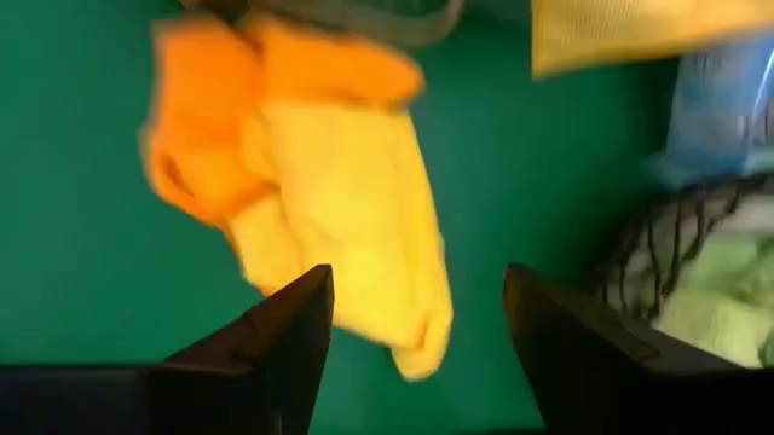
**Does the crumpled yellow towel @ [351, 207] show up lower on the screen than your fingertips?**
No.

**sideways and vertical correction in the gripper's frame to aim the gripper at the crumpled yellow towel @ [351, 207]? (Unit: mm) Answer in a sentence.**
Move the gripper 33 millimetres to the left and 29 millimetres down.

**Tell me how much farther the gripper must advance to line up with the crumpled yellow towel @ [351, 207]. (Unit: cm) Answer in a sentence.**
The forward offset of the crumpled yellow towel @ [351, 207] from the gripper's fingertips along the tool axis is 14.7 centimetres.

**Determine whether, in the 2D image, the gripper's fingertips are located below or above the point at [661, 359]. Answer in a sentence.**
The gripper's fingertips appear above the point at [661, 359] in the 2D image.

